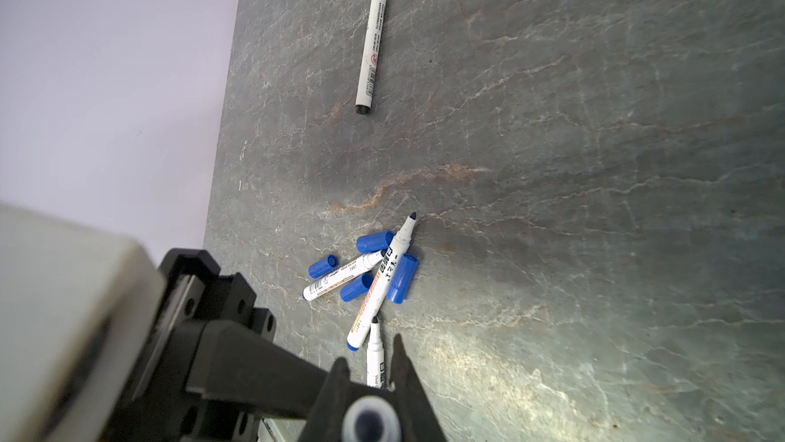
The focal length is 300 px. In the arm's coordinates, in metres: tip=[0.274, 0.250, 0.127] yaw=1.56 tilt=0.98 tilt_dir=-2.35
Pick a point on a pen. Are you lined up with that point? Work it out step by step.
Pen: pixel (368, 85)
Spot straight below the gripper: (512, 318)
Gap right in the image ≈ -0.110 m
Gap up in the image ≈ 0.177 m
Image right, in the arm's axes = (cos(yaw), sin(yaw)) = (cos(1.56), sin(1.56)) = (0.011, 1.000)
Image up, in the arm's axes = (-sin(yaw), cos(yaw)) = (-1.000, 0.011)
Move = gap right × image right + gap up × image up = -0.110 × (0.011, 1.000) + 0.177 × (-1.000, 0.011) = (-0.178, -0.108) m
Goal = tip + move = (0.274, 0.250) + (-0.178, -0.108) = (0.096, 0.142) m
Length of the move = √((-0.178)² + (-0.108)²) = 0.208 m
Lined up (within 0.02 m)? 0.208 ≥ 0.02, so no
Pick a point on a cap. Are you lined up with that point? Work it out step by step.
Cap: pixel (406, 270)
Spot straight below the gripper: (512, 318)
Gap right in the image ≈ -0.070 m
Gap up in the image ≈ 0.023 m
Image right, in the arm's axes = (cos(yaw), sin(yaw)) = (cos(1.56), sin(1.56)) = (0.011, 1.000)
Image up, in the arm's axes = (-sin(yaw), cos(yaw)) = (-1.000, 0.011)
Move = gap right × image right + gap up × image up = -0.070 × (0.011, 1.000) + 0.023 × (-1.000, 0.011) = (-0.024, -0.070) m
Goal = tip + move = (0.274, 0.250) + (-0.024, -0.070) = (0.250, 0.180) m
Length of the move = √((-0.024)² + (-0.070)²) = 0.074 m
Lined up (within 0.02 m)? 0.074 ≥ 0.02, so no
